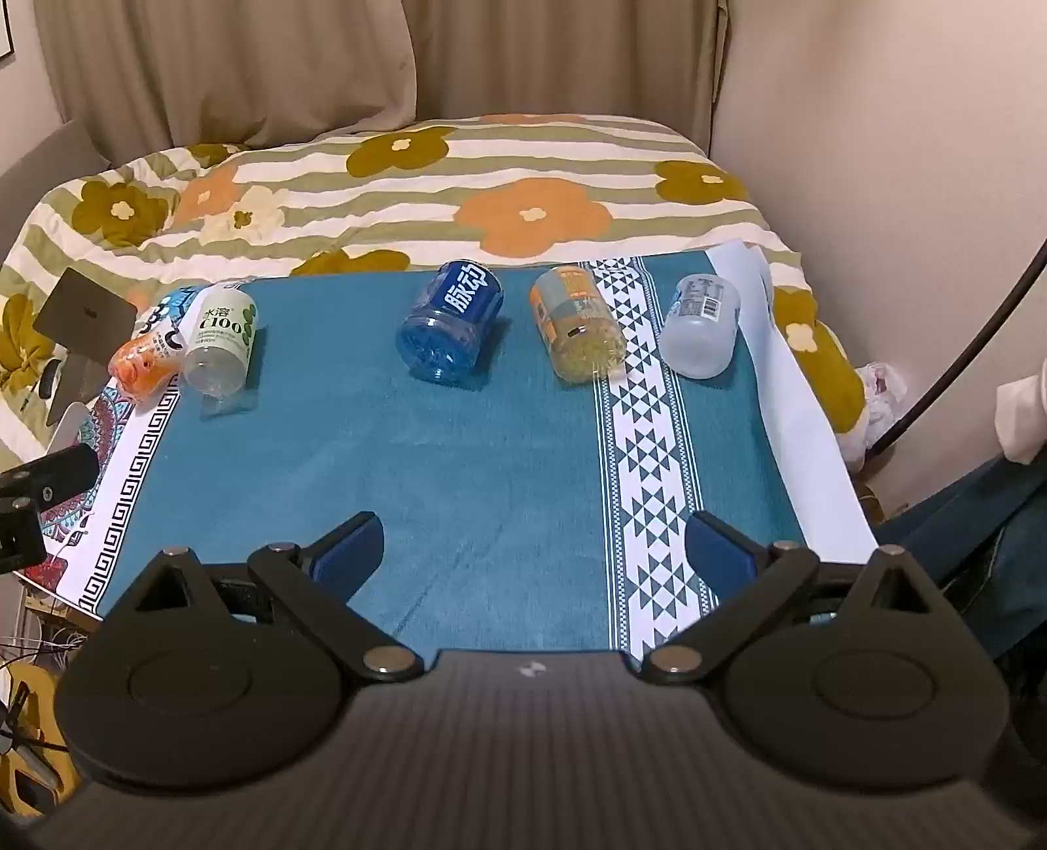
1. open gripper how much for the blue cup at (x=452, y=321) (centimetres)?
~6.2 cm
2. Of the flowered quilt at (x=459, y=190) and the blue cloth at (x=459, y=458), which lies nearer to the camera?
the blue cloth
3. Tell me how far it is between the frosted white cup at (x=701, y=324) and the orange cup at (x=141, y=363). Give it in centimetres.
~49.6 cm
